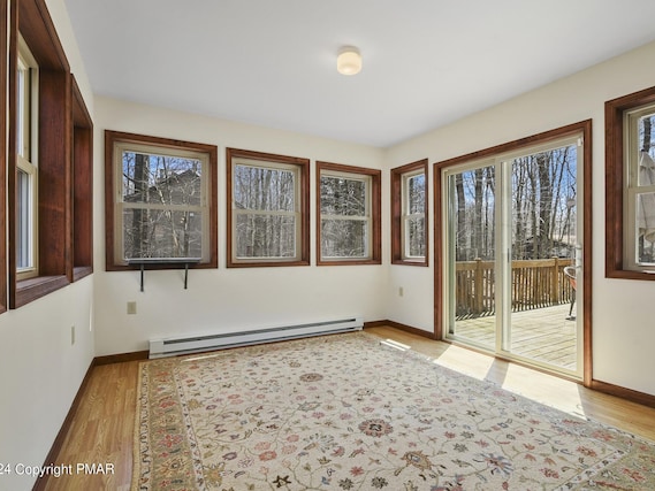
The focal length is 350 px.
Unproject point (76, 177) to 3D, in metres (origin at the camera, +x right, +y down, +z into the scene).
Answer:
(-2.11, -0.57, 3.05)

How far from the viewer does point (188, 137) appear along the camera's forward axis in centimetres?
367

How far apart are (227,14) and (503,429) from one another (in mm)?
2933

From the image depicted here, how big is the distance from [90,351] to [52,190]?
1.54 metres

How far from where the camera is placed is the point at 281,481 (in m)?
1.62

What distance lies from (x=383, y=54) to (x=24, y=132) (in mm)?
2270

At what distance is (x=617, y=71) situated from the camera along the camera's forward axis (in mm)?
2492

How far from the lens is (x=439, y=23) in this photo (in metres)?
2.16

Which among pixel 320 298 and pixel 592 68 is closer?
pixel 592 68

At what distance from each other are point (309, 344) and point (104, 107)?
3.04 meters

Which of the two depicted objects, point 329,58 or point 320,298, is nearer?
point 329,58

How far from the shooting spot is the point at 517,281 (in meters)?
3.33

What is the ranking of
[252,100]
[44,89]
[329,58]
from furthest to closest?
[252,100] → [329,58] → [44,89]

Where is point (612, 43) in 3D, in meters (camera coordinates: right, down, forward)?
(1.91, -1.36, 2.32)

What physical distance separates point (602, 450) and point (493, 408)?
60 centimetres

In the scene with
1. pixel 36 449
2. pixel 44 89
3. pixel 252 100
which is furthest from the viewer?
pixel 252 100

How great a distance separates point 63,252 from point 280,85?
2.02 m

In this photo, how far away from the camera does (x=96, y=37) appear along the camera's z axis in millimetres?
2376

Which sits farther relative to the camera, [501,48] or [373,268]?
[373,268]

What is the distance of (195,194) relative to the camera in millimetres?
3793

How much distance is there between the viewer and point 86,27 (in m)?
2.27

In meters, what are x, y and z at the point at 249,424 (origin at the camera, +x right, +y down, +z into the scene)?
(-0.47, 1.07, 2.14)

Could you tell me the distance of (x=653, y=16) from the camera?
2.04 metres
